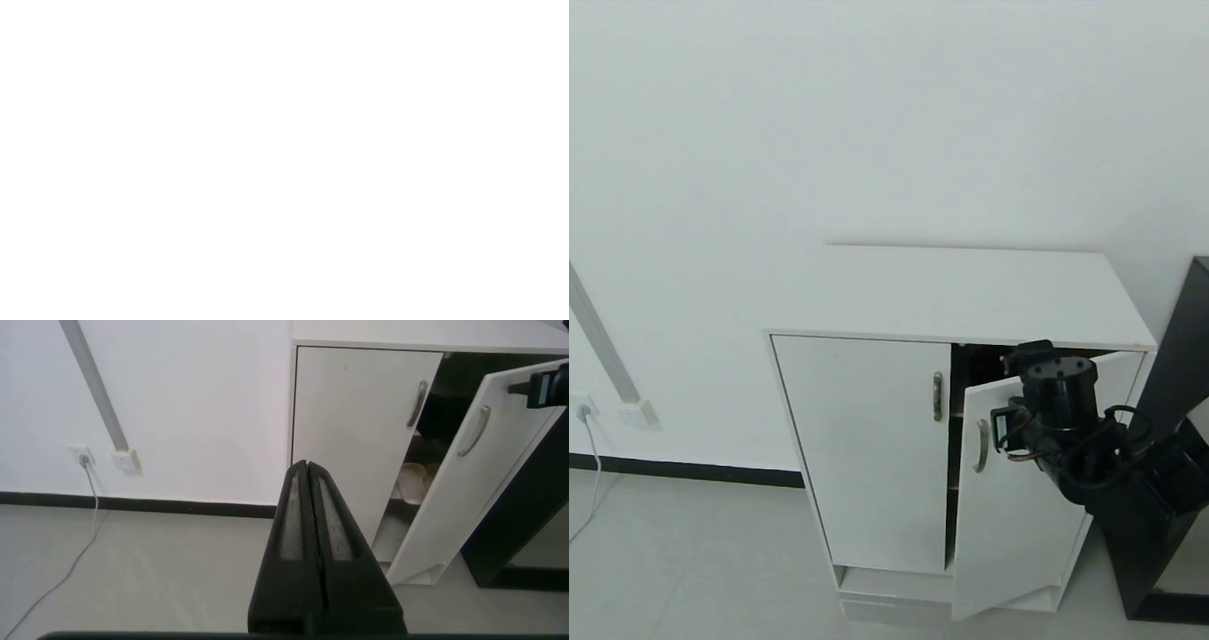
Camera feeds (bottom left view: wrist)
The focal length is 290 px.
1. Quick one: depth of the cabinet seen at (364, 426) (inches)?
20.4
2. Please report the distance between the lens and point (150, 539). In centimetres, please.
98.7
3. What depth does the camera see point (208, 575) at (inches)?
35.4
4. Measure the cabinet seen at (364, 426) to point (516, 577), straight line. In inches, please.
30.3
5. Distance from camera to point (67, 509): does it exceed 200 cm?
No
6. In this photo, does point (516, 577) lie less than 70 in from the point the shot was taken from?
Yes
